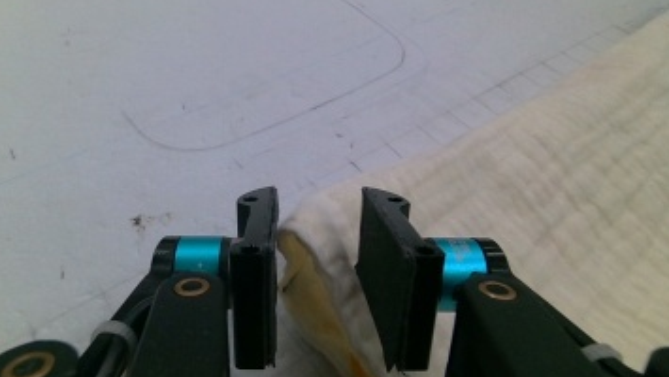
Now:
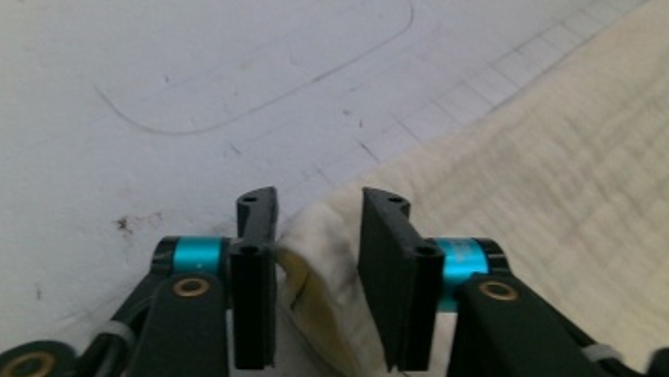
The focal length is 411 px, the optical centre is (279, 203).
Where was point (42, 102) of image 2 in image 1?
[78, 123]
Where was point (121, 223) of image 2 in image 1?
[136, 220]
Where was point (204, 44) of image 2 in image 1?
[217, 79]
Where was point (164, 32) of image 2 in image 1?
[184, 70]
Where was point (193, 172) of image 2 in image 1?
[200, 181]
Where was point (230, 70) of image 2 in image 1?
[239, 100]
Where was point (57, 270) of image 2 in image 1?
[79, 256]
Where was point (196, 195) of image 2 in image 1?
[202, 199]
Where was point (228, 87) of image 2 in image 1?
[236, 114]
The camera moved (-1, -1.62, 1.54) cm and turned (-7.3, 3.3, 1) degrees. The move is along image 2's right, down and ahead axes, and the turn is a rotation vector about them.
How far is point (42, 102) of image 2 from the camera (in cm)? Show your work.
Match in image 1: (78, 123)
Lens distortion: small
With the camera's turn undone = (78, 123) rotated by (7.3, -3.3, -1) degrees = (38, 67)
Disparity in y = 67 − 102 = -35 px
Pixels from centre = 67 − 203 = -136 px
Depth = (focal length × move down − pixels from centre × move ahead) / disparity = (411 × (-1.62) − (-136) × 1.54) / (-35) = (-665.82 − (-209.44)) / (-35) = -456.38 / (-35) = 13.0 cm
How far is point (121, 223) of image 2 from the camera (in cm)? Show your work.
Match in image 1: (136, 220)
Lens distortion: small
With the camera's turn undone = (136, 220) rotated by (7.3, -3.3, -1) degrees = (108, 170)
Disparity in y = 170 − 223 = -53 px
Pixels from centre = 170 − 203 = -33 px
Depth = (focal length × move down − pixels from centre × move ahead) / disparity = (411 × (-1.62) − (-33) × 1.54) / (-53) = (-665.82 − (-50.82)) / (-53) = -615 / (-53) = 11.6 cm
